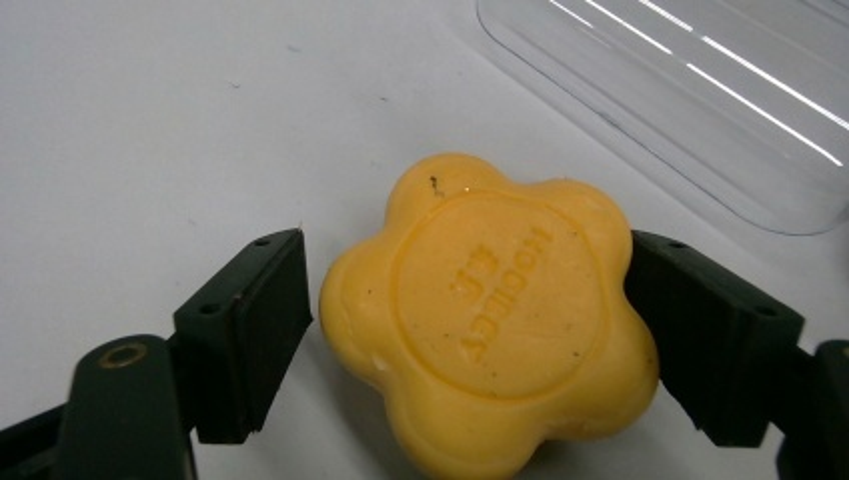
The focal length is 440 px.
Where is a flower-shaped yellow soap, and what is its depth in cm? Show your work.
Position in the image: (481, 321)
Edge pixels: (347, 367), (629, 251)
Size in the image = √((629 - 347)² + (367 - 251)²) = 305 px
Real size ≈ 5.6 cm
Distance from the camera = focal length × real size / size in the image = 440 × 5.6 / 305 = 8.1 cm
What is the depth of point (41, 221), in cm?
12.0
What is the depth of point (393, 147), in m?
0.128
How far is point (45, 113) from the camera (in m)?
0.133
